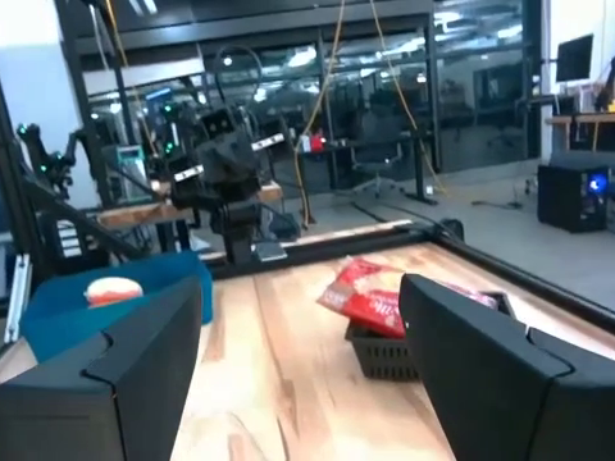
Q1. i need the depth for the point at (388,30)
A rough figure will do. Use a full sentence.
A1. In this image, the depth of the point at (388,30) is roughly 179 inches.

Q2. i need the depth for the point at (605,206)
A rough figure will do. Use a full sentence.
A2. In this image, the depth of the point at (605,206) is roughly 127 inches.

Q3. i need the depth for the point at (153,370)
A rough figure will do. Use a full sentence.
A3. In this image, the depth of the point at (153,370) is roughly 3 inches.

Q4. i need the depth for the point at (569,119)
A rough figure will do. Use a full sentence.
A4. In this image, the depth of the point at (569,119) is roughly 138 inches.

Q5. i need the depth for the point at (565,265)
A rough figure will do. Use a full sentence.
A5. In this image, the depth of the point at (565,265) is roughly 108 inches.

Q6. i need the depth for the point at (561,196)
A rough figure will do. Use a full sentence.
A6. In this image, the depth of the point at (561,196) is roughly 131 inches.

